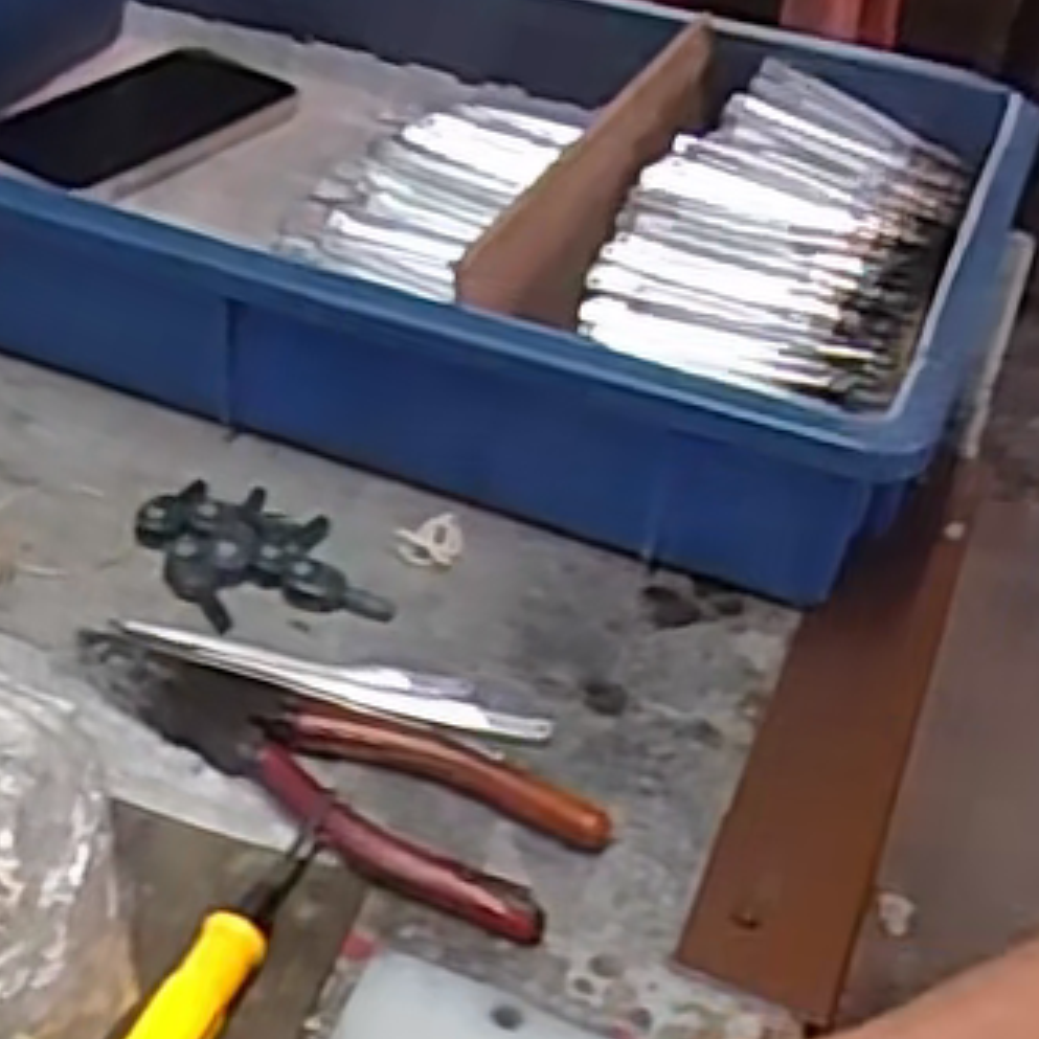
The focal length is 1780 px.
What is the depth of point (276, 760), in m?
0.47
